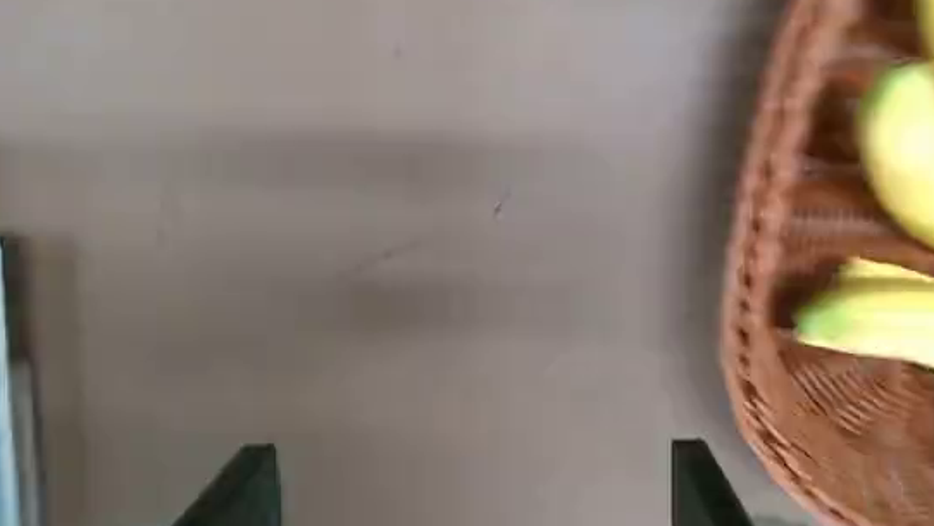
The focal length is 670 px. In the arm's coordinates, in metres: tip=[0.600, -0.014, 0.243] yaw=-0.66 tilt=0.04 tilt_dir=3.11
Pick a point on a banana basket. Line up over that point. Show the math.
Banana basket: pixel (893, 244)
Going straight down, the gripper lands at: (516, 253)
Offset right in the image ≈ 0.188 m
Offset up in the image ≈ 0.012 m
Image right, in the arm's axes = (cos(yaw), sin(yaw)) = (cos(-0.66), sin(-0.66)) = (0.790, -0.613)
Image up, in the arm's axes = (-sin(yaw), cos(yaw)) = (0.613, 0.790)
Move = offset right · image right + offset up · image up = 0.188 · (0.790, -0.613) + 0.012 · (0.613, 0.790) = (0.156, -0.106) m
Target = tip + move = (0.600, -0.014) + (0.156, -0.106) = (0.756, -0.120) m
Length of the move = √(0.156² + (-0.106)²) = 0.189 m
Lined up before the move (within 0.02 m)? 0.189 ≥ 0.02, so no
